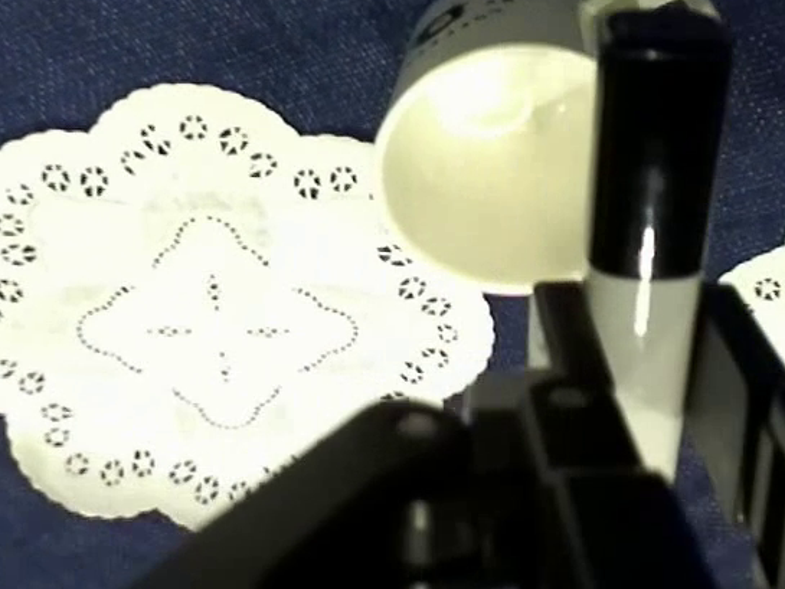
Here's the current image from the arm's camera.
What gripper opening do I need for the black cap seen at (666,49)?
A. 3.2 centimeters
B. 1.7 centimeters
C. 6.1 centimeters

B. 1.7 centimeters

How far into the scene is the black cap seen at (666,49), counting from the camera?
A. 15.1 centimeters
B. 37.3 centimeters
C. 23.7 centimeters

A. 15.1 centimeters

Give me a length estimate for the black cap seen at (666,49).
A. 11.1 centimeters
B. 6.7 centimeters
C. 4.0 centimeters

C. 4.0 centimeters

